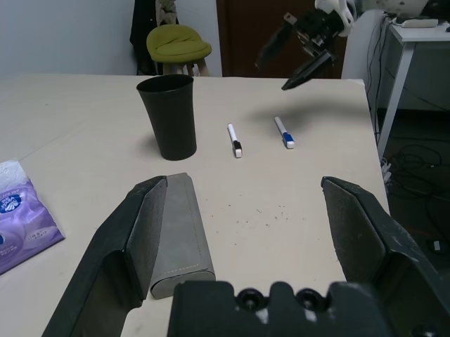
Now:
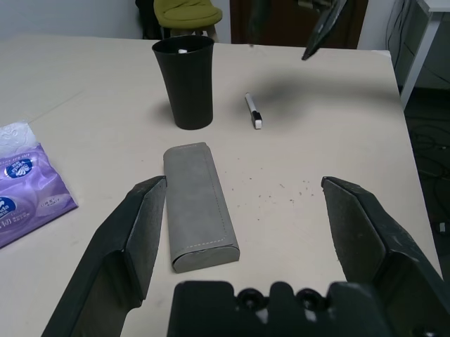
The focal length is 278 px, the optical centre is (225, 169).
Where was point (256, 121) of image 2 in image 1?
[237, 150]
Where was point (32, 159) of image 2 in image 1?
[21, 195]
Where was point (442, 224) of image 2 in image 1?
[436, 242]
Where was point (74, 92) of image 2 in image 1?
[67, 128]
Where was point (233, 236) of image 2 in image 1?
[209, 260]
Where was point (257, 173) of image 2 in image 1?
[236, 200]
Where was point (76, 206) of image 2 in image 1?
[63, 238]
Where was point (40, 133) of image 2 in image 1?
[30, 169]
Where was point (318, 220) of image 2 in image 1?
[291, 243]
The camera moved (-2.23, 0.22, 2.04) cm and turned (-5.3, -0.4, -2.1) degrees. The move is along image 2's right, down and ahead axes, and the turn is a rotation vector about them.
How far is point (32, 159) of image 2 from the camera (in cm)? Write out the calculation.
In image 1: (21, 195)
Lens distortion: small
Corrected for the turn = (21, 195) rotated by (5.3, 0.4, 2.1) degrees = (24, 162)
Shift in x = 24 − 32 = -8 px, too small to triangulate
Estimated depth ≈ 26.7 cm
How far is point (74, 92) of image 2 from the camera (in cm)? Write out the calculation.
In image 1: (67, 128)
Lens distortion: small
Corrected for the turn = (67, 128) rotated by (5.3, 0.4, 2.1) degrees = (69, 96)
Shift in x = 69 − 74 = -5 px, too small to triangulate
Estimated depth ≈ 53.9 cm
